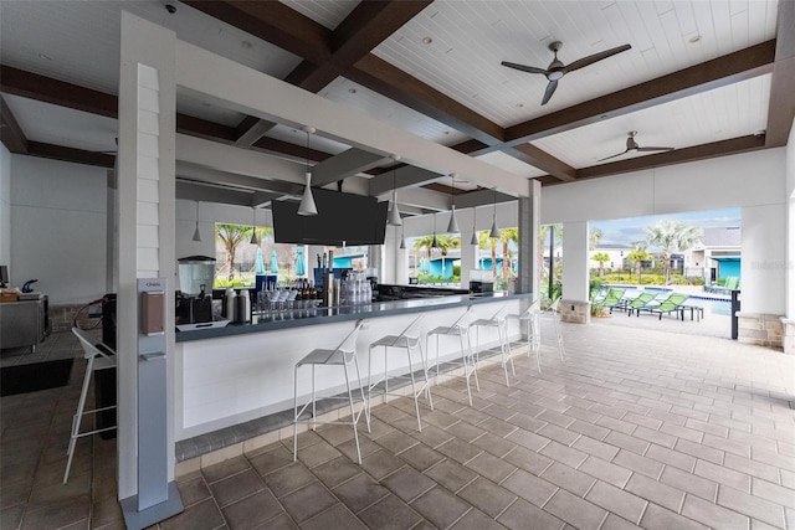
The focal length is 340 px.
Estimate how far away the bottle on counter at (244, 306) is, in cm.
263.1
